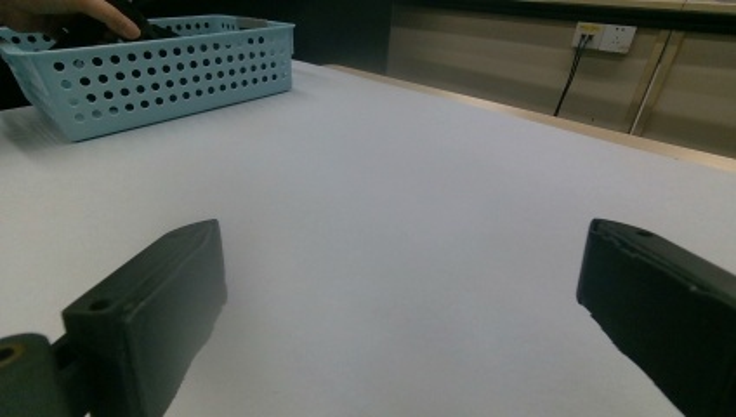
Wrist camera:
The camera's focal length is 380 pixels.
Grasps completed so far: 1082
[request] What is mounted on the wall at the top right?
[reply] A white power outlet
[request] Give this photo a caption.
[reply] Open gripper over a bare white table
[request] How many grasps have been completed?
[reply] So far, 1082 grasps have been completed.
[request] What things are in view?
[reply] A blue perforated basket, a hand holding something black, a white tabletop, a wall outlet with a plug and cable, and two dark gripper fingers.
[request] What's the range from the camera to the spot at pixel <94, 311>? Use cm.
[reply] Estimated at 5.5 centimetres.
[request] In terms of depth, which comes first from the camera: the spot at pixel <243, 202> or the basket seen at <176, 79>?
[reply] Pretty sure it's the spot at pixel <243, 202>.
